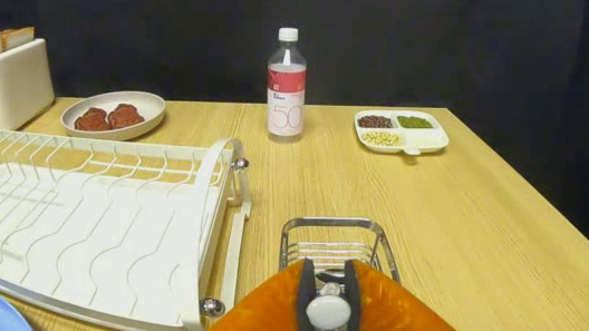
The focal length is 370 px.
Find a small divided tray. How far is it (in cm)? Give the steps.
Location: (402, 130)
Edges: (356, 132), (445, 132)
Size in pixels = 445 - 356 = 89 px
Physical size ≈ 14.5 cm
Distance = focal length · physical size / size in pixels = 370 · 14.5 / 89 = 60.3 cm
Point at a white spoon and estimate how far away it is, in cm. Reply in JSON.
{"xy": [329, 311], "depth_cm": 9.9}
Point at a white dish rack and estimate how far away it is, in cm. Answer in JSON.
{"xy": [70, 224], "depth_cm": 28.8}
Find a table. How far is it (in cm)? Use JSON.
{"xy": [494, 234], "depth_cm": 34.9}
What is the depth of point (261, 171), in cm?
45.5
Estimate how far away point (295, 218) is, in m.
0.332
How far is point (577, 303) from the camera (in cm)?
23.1
